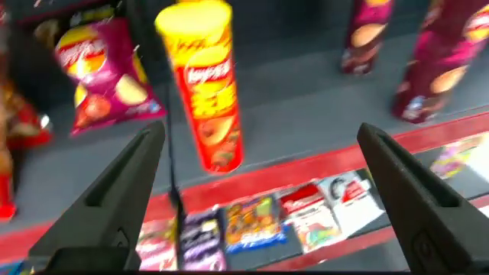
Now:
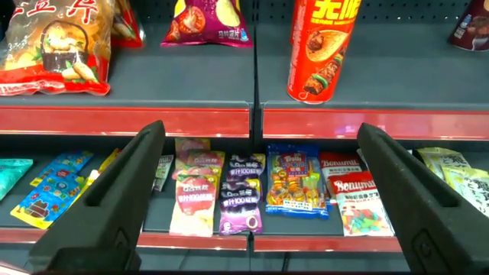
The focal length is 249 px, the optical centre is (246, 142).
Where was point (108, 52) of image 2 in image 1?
[6, 165]
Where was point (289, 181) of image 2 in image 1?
[244, 213]
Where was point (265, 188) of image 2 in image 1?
[222, 230]
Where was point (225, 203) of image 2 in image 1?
[186, 255]
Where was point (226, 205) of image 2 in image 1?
[188, 256]
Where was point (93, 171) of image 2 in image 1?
hidden
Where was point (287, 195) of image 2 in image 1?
[244, 229]
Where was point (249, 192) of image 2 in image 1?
[207, 236]
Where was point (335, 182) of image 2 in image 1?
[286, 203]
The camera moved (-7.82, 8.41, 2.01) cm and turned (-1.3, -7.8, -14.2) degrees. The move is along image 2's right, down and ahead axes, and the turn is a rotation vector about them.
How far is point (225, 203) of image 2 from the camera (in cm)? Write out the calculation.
Match in image 1: (186, 255)
Lens distortion: small
With the camera's turn undone = (186, 255) rotated by (1.3, 7.8, 14.2) degrees = (197, 232)
Disparity in y = 232 - 203 = 29 px
Pixels from centre = 232 - 142 = 90 px
Depth = (focal length · move down - pixels from centre · move ahead) / disparity = (249 · 8.41 - 90 · 2.01) / 29 = (2094.09 - 180.9) / 29 = 1913.19 / 29 = 66.0 cm
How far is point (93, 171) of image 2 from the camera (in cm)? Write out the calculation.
Match in image 1: hidden, so can't triangulate
Depth ≈ 72.2 cm
